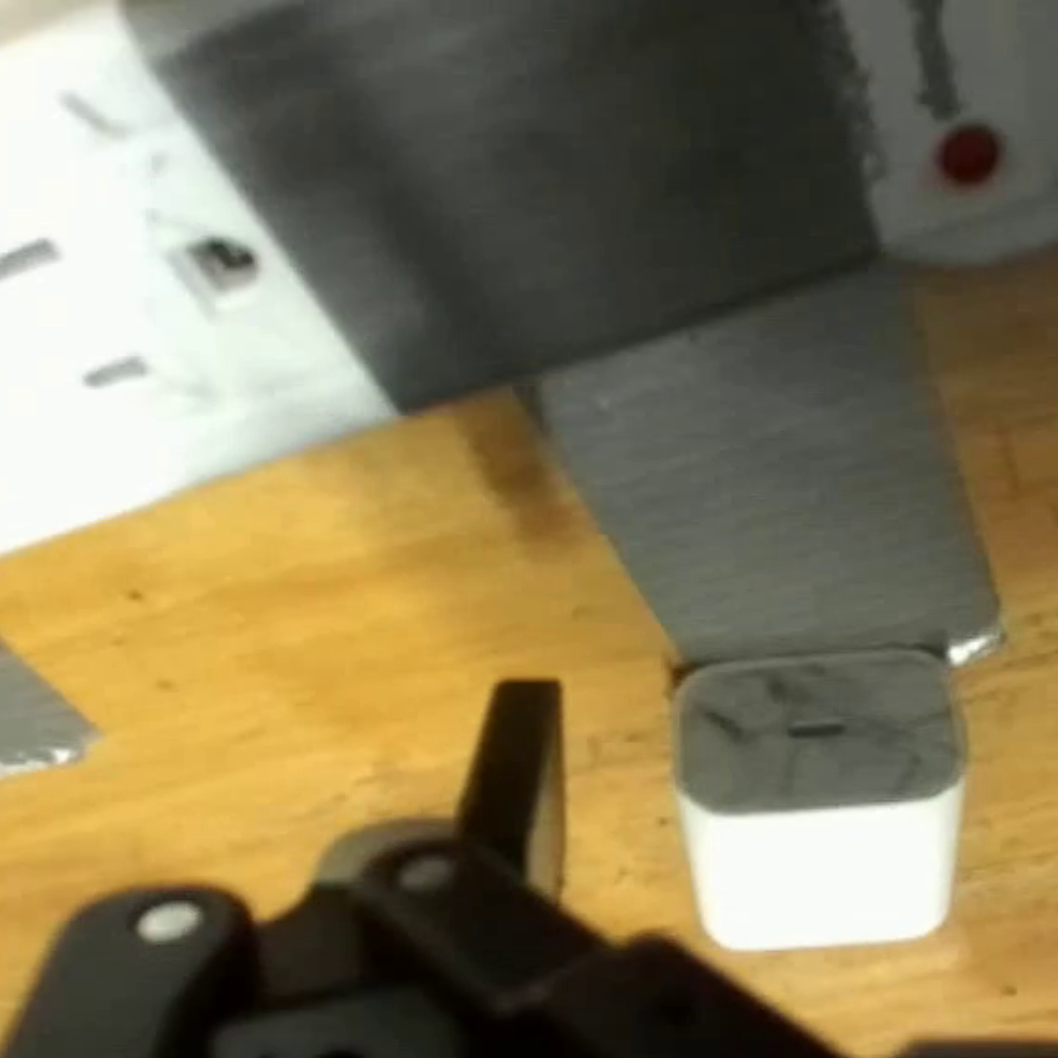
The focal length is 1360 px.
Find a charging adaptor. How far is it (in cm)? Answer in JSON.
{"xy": [821, 815], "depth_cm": 19.0}
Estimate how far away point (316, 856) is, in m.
0.25
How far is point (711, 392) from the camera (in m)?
0.17
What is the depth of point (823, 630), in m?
0.20
